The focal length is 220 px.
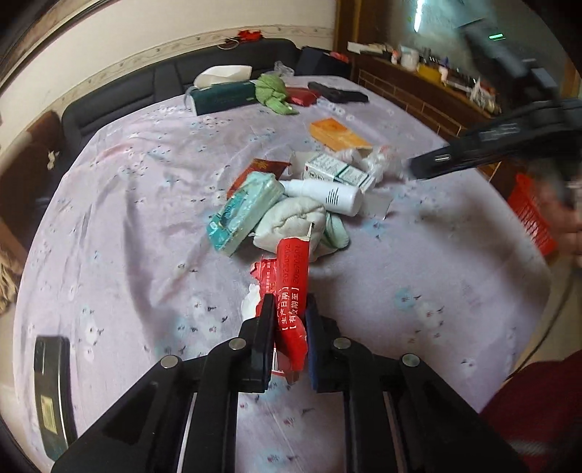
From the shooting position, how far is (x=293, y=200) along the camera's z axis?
17.2 centimetres

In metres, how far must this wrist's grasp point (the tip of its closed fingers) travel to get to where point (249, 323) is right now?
0.039

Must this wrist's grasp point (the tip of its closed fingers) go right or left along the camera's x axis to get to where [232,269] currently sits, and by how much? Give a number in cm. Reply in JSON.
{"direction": "left", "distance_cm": 5.1}

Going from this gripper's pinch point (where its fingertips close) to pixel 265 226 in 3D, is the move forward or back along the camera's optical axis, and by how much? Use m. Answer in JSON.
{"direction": "forward", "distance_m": 0.040}

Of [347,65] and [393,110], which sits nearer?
[393,110]

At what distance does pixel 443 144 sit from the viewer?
37.2 cm

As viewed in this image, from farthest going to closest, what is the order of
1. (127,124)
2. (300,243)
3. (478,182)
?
1. (127,124)
2. (478,182)
3. (300,243)

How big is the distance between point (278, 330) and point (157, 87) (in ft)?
5.147

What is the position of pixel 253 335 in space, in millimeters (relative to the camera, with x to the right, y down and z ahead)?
(-15, 39, 87)

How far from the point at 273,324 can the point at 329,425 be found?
0.343 ft

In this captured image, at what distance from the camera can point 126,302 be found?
0.550 ft

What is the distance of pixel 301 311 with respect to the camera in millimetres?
105

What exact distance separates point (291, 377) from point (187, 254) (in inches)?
6.01

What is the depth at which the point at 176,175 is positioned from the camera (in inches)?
10.97

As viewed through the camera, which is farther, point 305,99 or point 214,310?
point 305,99

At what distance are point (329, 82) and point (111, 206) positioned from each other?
684mm

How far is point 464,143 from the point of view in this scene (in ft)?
0.393

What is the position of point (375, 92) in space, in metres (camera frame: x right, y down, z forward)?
(0.462, -0.808, 0.949)

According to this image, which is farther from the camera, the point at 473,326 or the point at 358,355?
the point at 473,326

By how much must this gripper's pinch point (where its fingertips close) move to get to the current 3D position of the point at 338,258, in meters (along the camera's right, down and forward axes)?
(0.046, -0.019, 0.076)

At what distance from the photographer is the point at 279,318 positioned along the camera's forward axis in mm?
103

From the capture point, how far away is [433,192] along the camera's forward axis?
0.275 m

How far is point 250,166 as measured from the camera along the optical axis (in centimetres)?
23.7

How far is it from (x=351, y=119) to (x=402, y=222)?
0.270m

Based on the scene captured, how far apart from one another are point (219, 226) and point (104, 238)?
17.1 cm

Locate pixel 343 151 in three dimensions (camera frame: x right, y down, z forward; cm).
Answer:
(6.5, -11.0, 25.1)

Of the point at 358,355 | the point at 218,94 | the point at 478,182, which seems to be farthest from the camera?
the point at 218,94
